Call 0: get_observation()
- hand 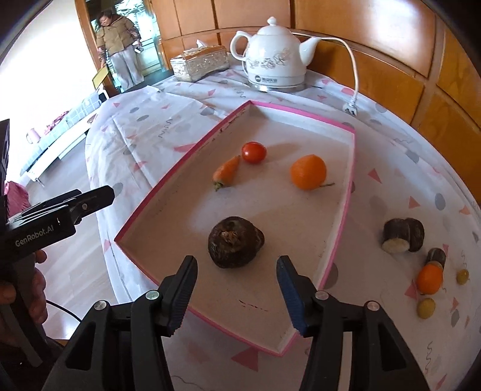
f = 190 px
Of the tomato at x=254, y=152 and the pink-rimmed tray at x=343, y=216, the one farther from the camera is the tomato.
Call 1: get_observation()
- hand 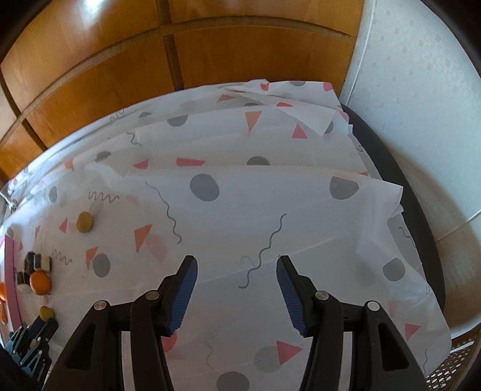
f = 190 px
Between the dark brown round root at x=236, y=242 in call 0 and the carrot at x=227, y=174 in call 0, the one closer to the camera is the dark brown round root.
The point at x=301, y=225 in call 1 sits 7 in from the camera.
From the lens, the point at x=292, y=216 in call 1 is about 7 in away.
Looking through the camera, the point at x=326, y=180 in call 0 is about 8 in away.
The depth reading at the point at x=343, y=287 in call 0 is 6 in.
